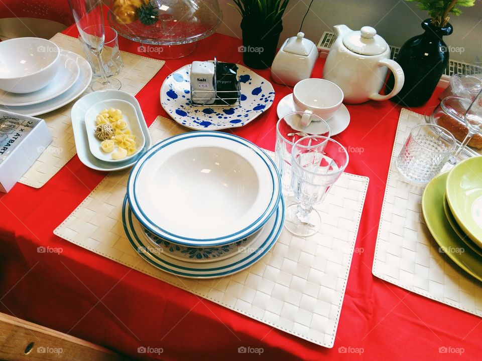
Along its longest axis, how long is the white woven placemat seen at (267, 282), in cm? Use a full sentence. Lengthwise, the white woven placemat seen at (267, 282) comes in at around 44.2 cm.
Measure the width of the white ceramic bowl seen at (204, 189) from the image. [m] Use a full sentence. The white ceramic bowl seen at (204, 189) has a width of 0.246 m.
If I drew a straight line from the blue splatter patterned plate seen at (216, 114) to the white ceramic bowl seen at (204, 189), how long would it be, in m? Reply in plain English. Straight-line distance, the blue splatter patterned plate seen at (216, 114) to the white ceramic bowl seen at (204, 189): 0.216 m.
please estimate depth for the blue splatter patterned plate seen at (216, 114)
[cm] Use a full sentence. From the viewpoint of this photo, the blue splatter patterned plate seen at (216, 114) is 92.0 cm away.
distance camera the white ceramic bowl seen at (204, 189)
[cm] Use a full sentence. The white ceramic bowl seen at (204, 189) lies at roughly 76.4 cm from the camera.
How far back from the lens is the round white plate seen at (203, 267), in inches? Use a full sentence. The distance from the camera to the round white plate seen at (203, 267) is 26.7 in.
